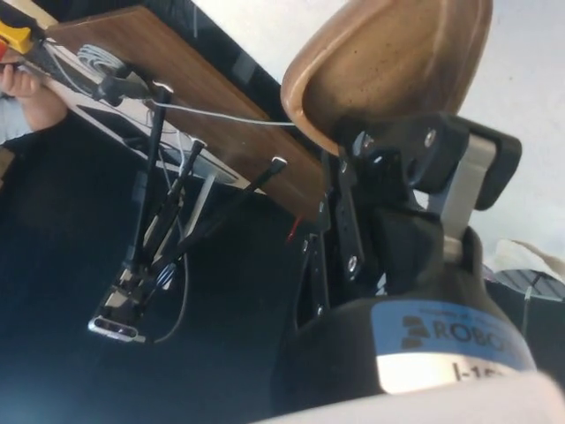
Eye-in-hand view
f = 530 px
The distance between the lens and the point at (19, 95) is 1.3 m.
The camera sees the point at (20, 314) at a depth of 2.4 m.
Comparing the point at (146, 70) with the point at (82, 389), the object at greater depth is the point at (82, 389).
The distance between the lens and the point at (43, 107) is 1.5 m.
